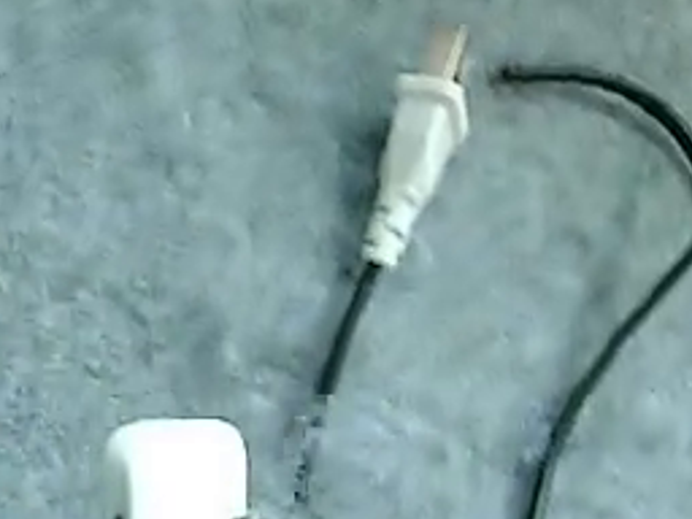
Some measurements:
- larger camera distance point column 41, row 396 or point column 144, row 474: Point column 41, row 396
- sensor-to-point column 206, row 247 distance: 243 mm
- measured distance point column 239, row 239 to point column 423, row 444: 61 mm
- point column 25, row 406 depth: 216 mm
- point column 547, row 252 z-depth: 295 mm
- point column 423, row 444 range from camera: 264 mm
- distance from point column 144, row 474 to point column 25, row 406: 94 mm
